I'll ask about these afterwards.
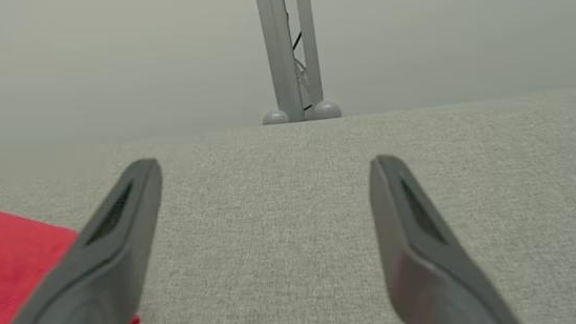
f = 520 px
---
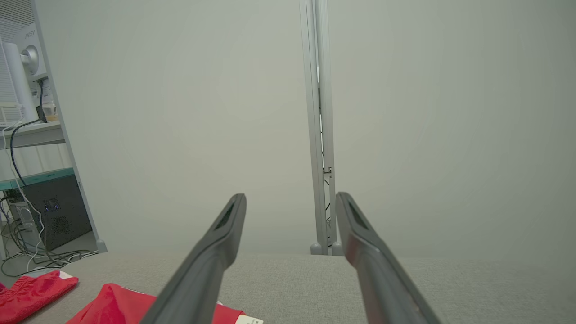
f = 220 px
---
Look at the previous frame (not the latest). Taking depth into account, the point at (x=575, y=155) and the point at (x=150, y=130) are 54.4 cm apart.
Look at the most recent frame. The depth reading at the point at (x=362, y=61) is 59.3 cm.
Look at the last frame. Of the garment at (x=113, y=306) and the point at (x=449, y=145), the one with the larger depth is the point at (x=449, y=145).
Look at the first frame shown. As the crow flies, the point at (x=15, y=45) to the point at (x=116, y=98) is 14.9 cm.
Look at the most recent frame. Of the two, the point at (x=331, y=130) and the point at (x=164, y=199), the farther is the point at (x=164, y=199).
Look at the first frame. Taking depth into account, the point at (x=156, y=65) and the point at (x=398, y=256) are 62.6 cm apart.
